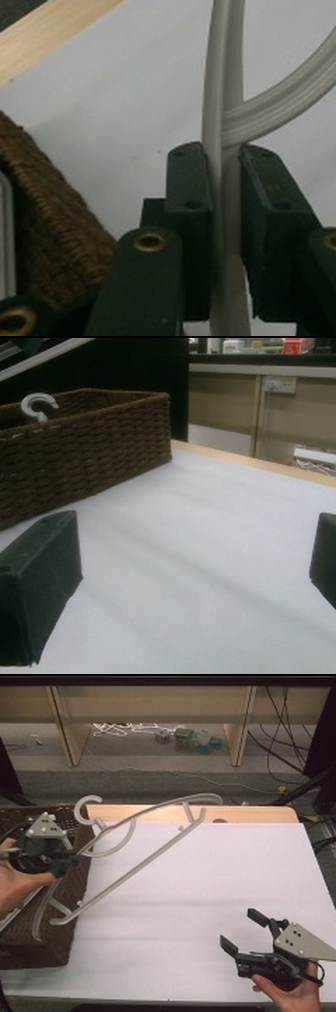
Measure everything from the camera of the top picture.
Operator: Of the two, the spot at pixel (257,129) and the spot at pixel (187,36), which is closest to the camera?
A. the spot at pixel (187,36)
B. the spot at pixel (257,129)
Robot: B
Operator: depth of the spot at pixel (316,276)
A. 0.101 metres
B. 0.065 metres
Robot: B
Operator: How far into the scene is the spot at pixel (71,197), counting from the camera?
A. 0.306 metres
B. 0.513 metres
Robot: A
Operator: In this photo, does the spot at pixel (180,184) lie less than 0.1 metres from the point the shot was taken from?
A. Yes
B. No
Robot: A
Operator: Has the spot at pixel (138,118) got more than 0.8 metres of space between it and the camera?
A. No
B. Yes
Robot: A
